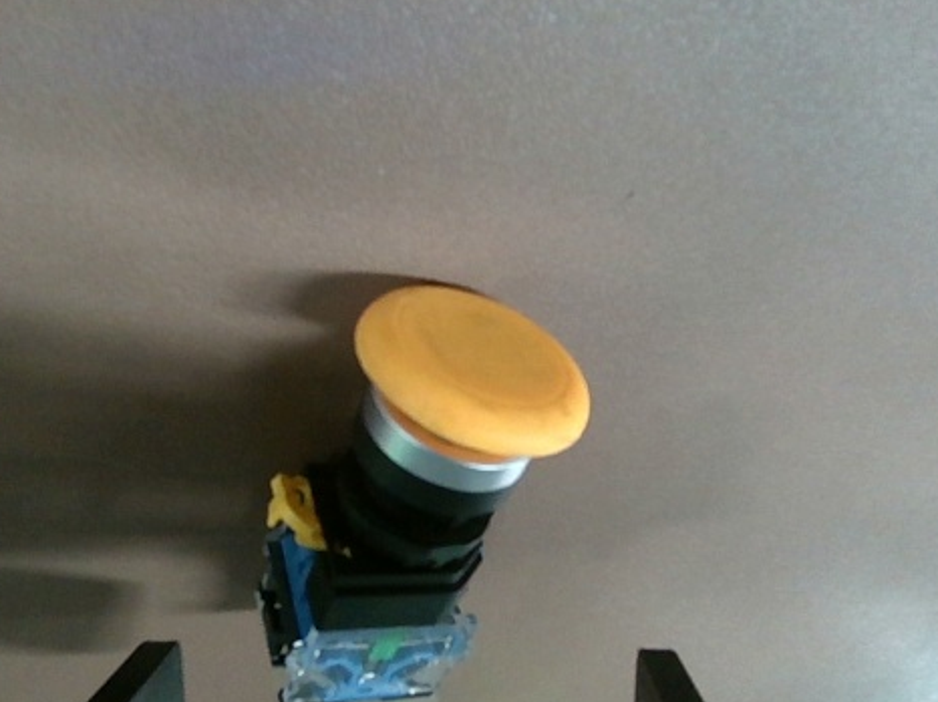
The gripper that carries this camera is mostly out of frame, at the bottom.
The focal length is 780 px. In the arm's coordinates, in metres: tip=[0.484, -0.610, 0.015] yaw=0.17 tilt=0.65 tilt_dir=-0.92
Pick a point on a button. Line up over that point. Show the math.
Button: pixel (413, 511)
Going straight down, the gripper lands at: (410, 693)
Error right in the image ≈ 0.002 m
Error up in the image ≈ 0.060 m
Image right, in the arm's axes = (cos(yaw), sin(yaw)) = (cos(0.17), sin(0.17)) = (0.986, 0.169)
Image up, in the arm's axes = (-sin(yaw), cos(yaw)) = (-0.169, 0.986)
Move = error right * image right + error up * image up = 0.002 * (0.986, 0.169) + 0.060 * (-0.169, 0.986) = (-0.008, 0.059) m
New position = tip + move = (0.484, -0.610) + (-0.008, 0.059) = (0.476, -0.551) m
Distance to move = sqrt((-0.008)^2 + 0.059^2) = 0.060 m
Already lined up (within 0.02 m)? 0.060 >= 0.02, so no
